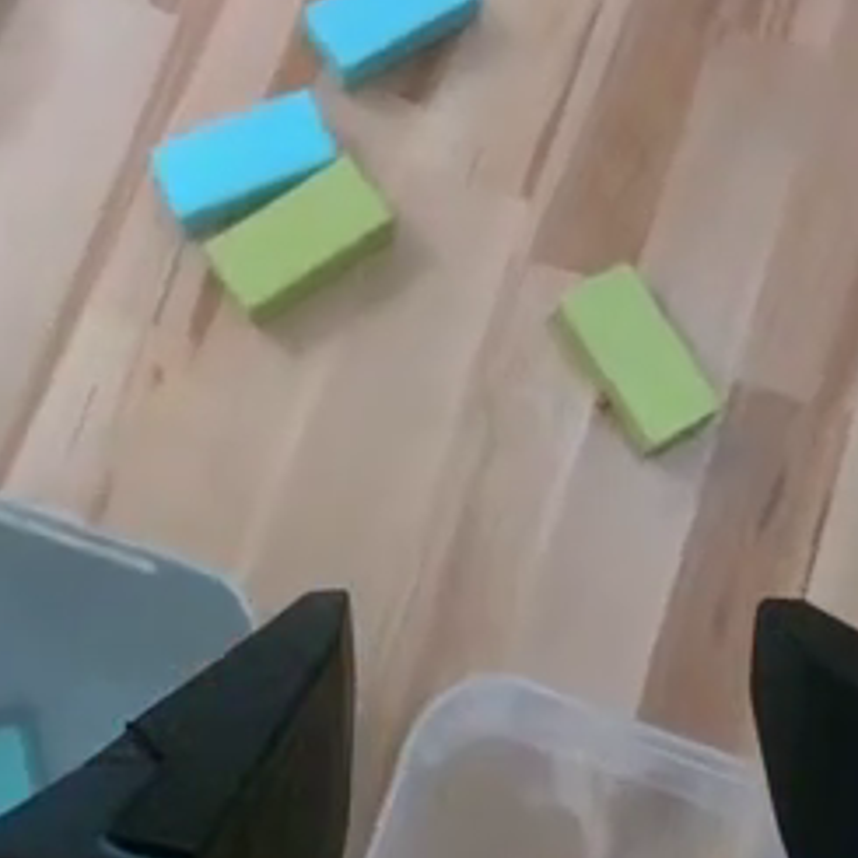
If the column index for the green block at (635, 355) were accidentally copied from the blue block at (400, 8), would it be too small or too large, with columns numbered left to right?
too small
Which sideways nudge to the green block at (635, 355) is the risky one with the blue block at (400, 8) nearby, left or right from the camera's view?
left
